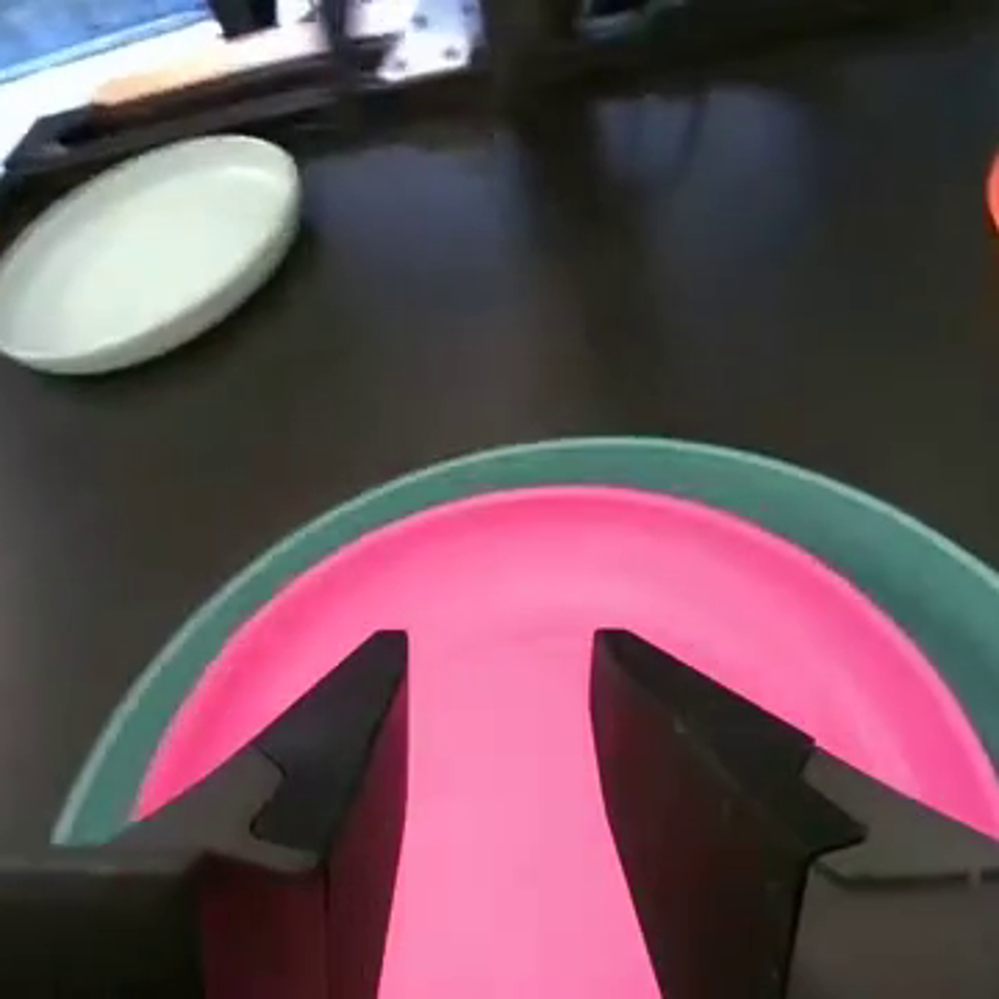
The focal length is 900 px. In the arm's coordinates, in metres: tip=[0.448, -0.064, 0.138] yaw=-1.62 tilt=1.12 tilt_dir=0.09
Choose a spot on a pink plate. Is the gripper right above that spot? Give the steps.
Pink plate: pixel (628, 559)
Spot straight below the gripper: (621, 960)
Offset right in the picture: about 0.018 m
Offset up in the picture: about 0.097 m
Picture right, in the arm's axes = (cos(yaw), sin(yaw)) = (cos(-1.62), sin(-1.62)) = (-0.049, -0.999)
Picture up, in the arm's axes = (-sin(yaw), cos(yaw)) = (0.999, -0.049)
Move = offset right * picture right + offset up * picture up = 0.018 * (-0.049, -0.999) + 0.097 * (0.999, -0.049) = (0.096, -0.023) m
Target = tip + move = (0.448, -0.064) + (0.096, -0.023) = (0.544, -0.087) m
Length of the move = sqrt(0.096^2 + (-0.023)^2) = 0.099 m
Lined up (within 0.02 m)? 0.099 >= 0.02, so no
